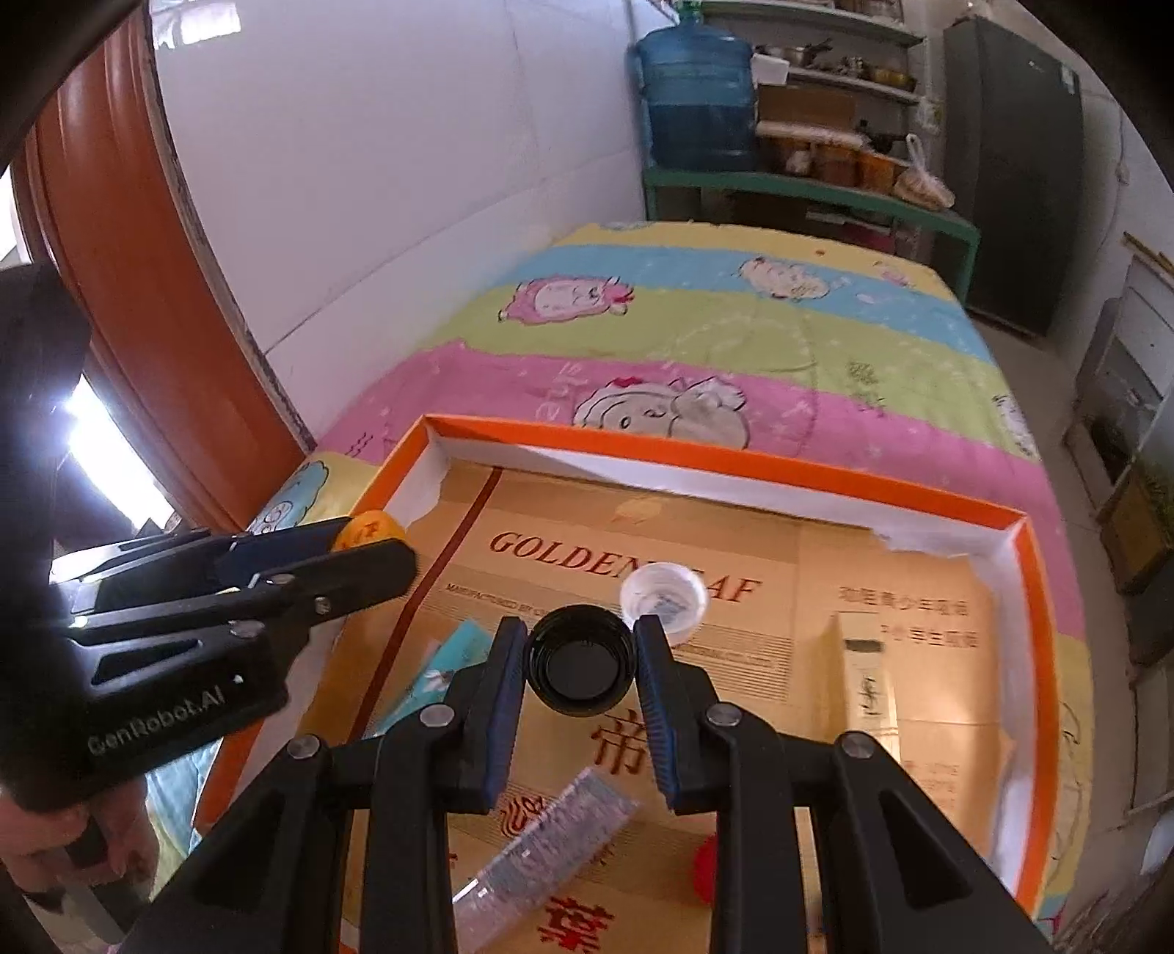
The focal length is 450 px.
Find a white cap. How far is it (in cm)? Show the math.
Location: (662, 593)
Opposite edges: (622, 582), (703, 617)
Size in pixels = √((703 - 622)² + (617 - 582)²) = 88 px
True size ≈ 3.2 cm
Distance = focal length · true size / size in pixels = 450 · 3.2 / 88 = 16.4 cm
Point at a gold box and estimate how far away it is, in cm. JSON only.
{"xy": [866, 678], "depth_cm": 11.6}
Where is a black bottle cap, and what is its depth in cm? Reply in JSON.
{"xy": [580, 658], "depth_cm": 11.7}
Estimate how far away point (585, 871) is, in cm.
10.9
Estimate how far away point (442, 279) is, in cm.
36.8
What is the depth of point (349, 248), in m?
0.263
